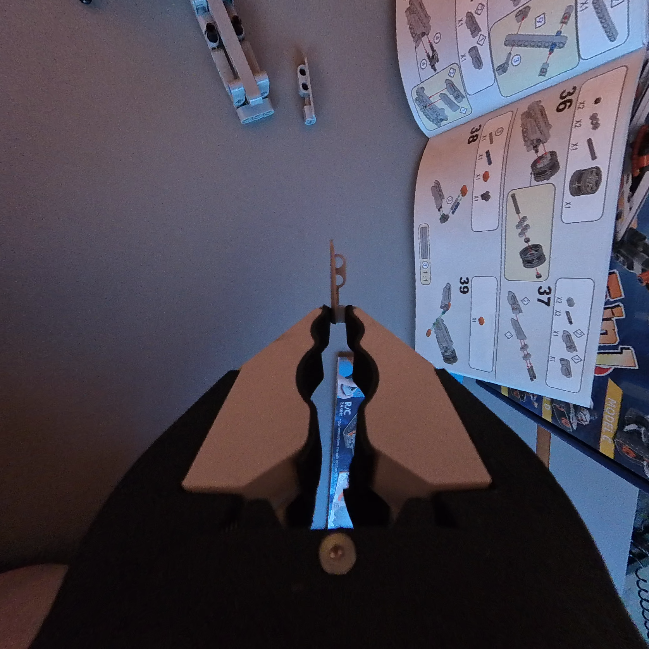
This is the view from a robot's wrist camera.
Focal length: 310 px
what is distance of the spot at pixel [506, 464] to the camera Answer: I'd say 0.06 m.
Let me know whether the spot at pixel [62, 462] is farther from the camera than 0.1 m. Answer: Yes
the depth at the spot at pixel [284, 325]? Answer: Somewhere near 0.25 m.
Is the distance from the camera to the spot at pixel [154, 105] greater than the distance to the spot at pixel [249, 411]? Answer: Yes
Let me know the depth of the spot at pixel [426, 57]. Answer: Maybe 0.20 m.
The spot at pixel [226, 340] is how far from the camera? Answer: Roughly 0.24 m from the viewpoint.
